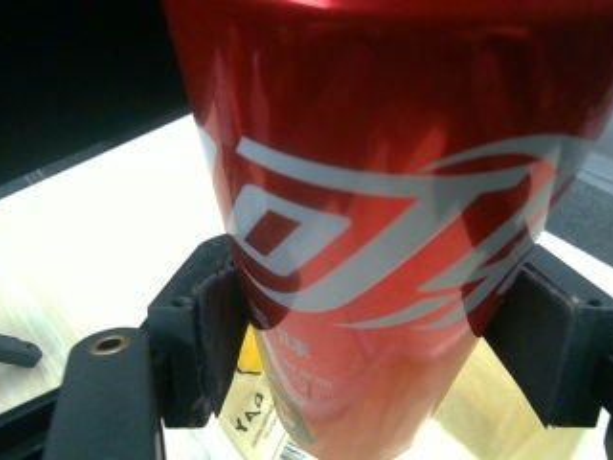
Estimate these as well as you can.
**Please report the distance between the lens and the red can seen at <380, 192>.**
1.8 inches

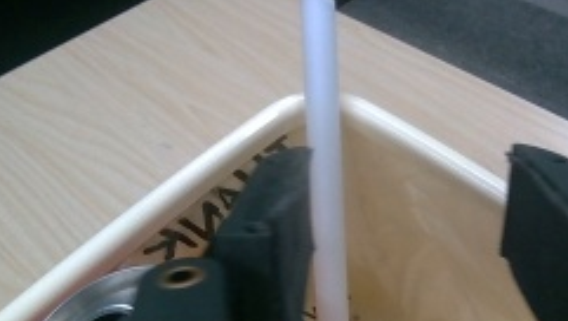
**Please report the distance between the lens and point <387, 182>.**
7.5 inches

